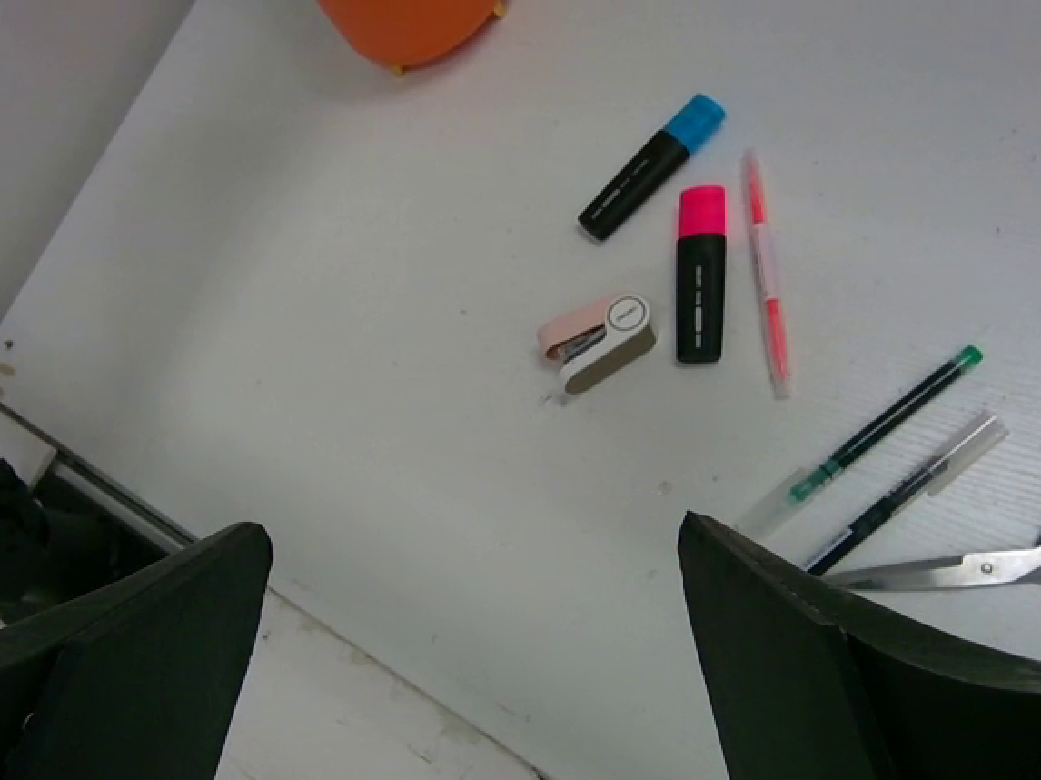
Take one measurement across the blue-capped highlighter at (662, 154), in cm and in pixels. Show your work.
Actual span ~ 10.8 cm
Edges: (587, 231), (715, 102)
Span in pixels = sqrt((715 - 587)**2 + (231 - 102)**2) = 182 px
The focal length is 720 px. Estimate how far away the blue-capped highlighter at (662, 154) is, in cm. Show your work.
Depth = focal length * actual span / span in pixels = 720 * 10.8 / 182 = 42.7 cm
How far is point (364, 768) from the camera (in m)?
0.399
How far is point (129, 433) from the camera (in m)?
0.554
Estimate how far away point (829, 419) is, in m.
0.364
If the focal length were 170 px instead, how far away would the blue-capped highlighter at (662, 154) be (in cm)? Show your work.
Depth = focal length * actual span / span in pixels = 170 * 10.8 / 182 = 10.1 cm
